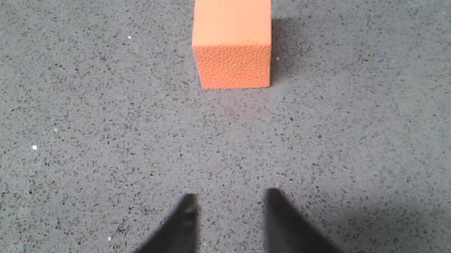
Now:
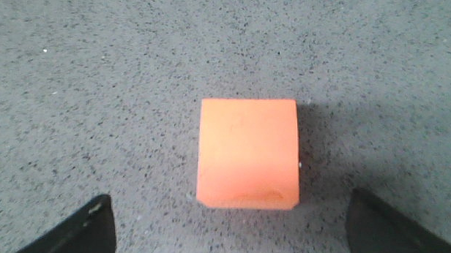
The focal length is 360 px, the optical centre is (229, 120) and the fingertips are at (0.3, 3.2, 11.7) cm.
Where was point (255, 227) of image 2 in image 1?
[240, 101]
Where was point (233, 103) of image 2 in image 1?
out of view
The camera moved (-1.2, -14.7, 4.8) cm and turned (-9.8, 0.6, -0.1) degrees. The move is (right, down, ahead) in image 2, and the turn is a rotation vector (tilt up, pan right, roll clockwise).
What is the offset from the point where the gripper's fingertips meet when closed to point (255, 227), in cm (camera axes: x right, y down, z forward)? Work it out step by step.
In image 1: (240, 101)
Lens distortion: small
With the camera's turn undone = (240, 101) rotated by (9.8, -0.6, 0.1) degrees = (237, 38)
Disparity in y = 38 - 227 = -189 px
Pixels from centre = 38 - 120 = -82 px
Depth = (focal length × move down - pixels from centre × move ahead) / disparity = (360 × (-14.7) - (-82) × 4.8) / (-189) = (-5292 - (-393.6)) / (-189) = -4898.4 / (-189) = 25.9 cm
Right of the camera = (x - centre x) × depth / focal length = (255 - 229) × 25.9 / 360 = 1.9 cm
Down from the camera = (y - centre y) × depth / focal length = (227 - 120) × 25.9 / 360 = 7.7 cm
From the fingertips = (right, down, depth) - fingertips = (1.9, 7.7, 25.9) - (0.3, 3.2, 11.7) = (1.6, 4.5, 14.2) cm
Between the fingers? no
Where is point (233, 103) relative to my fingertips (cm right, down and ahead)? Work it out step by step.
In image 1: out of view, so can't triangulate
Depth by eye ≈ 22.8 cm
Right of the camera = (x - centre x) × depth / focal length = (233 - 229) × 22.8 / 360 = 0.3 cm
Down from the camera = (y - centre y) × depth / focal length = (103 - 120) × 22.8 / 360 = -1.1 cm
From the fingertips = (right, down, depth) - fingertips = (0.3, -1.1, 22.8) - (0.3, 3.2, 11.7) = (0.0, -4.3, 11.1) cm
Between the fingers? no
